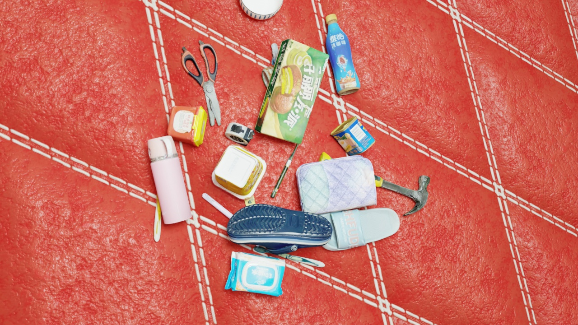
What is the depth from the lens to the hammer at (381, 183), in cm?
112.1
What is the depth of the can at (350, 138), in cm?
108.8
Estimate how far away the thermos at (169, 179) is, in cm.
95.2
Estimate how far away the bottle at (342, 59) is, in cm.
113.0
